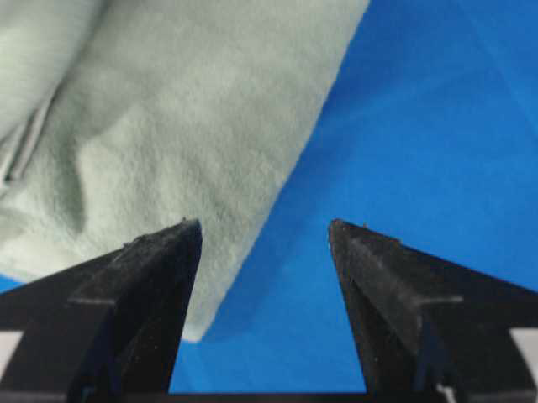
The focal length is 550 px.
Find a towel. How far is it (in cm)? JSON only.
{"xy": [183, 112], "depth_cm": 32.7}
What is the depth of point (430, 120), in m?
0.371
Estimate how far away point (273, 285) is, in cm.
34.4
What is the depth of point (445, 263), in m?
0.111
